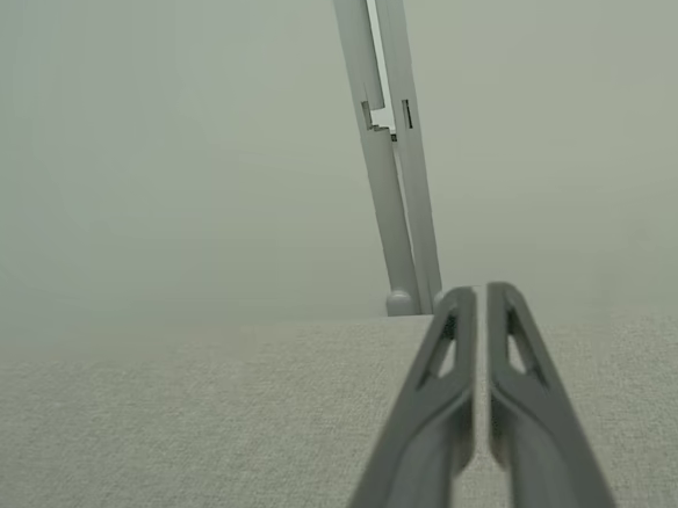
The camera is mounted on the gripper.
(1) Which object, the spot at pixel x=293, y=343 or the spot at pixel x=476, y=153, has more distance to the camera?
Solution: spot at pixel x=476, y=153
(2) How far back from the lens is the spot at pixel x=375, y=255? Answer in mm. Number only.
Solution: 802
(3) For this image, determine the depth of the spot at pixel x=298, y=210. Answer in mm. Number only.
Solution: 807
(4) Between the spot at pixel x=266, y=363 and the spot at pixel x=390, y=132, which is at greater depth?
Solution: spot at pixel x=390, y=132
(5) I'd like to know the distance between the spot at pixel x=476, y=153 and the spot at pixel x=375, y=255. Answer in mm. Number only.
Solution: 205
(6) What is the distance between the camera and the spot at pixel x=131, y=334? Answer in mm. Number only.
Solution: 564
